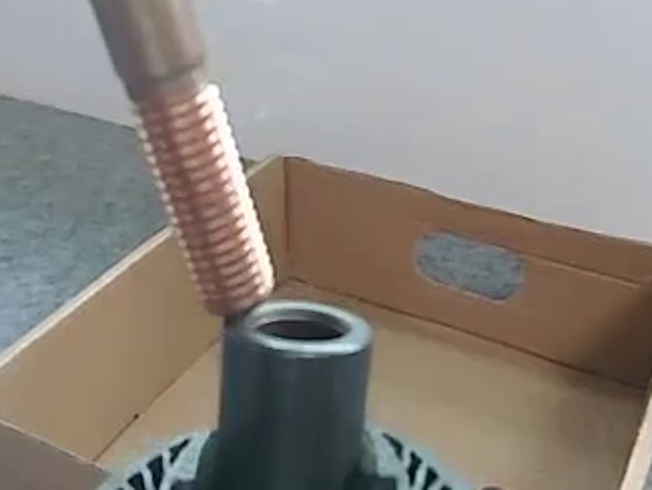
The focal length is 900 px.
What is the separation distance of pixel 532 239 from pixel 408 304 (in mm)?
73

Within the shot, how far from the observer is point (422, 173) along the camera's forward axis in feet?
1.652

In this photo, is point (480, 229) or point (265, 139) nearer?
point (480, 229)

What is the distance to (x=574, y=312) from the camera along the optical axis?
0.375 meters

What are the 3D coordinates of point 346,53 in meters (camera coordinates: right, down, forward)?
(0.011, -0.103, 0.493)

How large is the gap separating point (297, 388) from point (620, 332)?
0.963 feet

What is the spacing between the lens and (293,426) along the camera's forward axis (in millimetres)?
104

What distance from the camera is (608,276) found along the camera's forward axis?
36.0 centimetres

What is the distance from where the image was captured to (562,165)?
1.508ft

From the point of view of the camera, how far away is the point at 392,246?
410 mm

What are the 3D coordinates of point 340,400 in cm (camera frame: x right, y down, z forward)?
(0.2, 1.8, 10.5)

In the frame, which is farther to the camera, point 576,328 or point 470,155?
point 470,155

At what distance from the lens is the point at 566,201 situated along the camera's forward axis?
467 millimetres

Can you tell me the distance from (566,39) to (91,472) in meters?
0.298

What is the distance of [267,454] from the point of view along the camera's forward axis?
0.106 metres

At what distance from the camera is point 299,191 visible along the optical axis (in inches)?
16.43

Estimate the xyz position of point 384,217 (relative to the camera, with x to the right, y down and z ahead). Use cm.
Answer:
(2.6, -1.2, 40.6)

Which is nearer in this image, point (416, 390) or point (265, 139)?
point (416, 390)

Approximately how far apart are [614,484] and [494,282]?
13.4 cm

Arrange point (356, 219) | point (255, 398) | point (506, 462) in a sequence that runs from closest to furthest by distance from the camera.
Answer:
point (255, 398) → point (506, 462) → point (356, 219)

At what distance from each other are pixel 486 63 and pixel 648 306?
160mm

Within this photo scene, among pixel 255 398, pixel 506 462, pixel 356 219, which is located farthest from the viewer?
pixel 356 219
